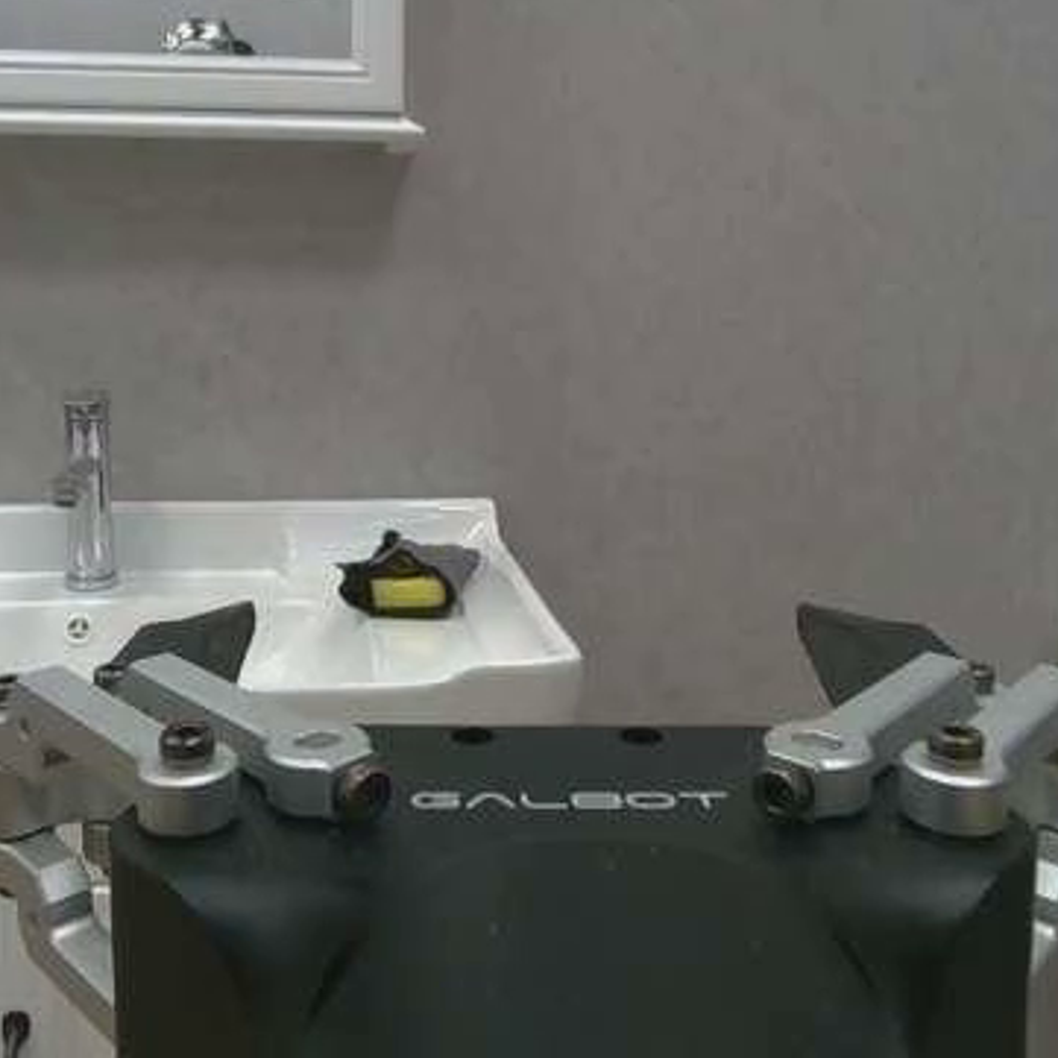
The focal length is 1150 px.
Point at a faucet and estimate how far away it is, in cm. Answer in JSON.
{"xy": [80, 487], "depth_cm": 99.3}
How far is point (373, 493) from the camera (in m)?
1.197
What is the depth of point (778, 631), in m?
1.258
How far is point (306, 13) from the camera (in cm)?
107.7
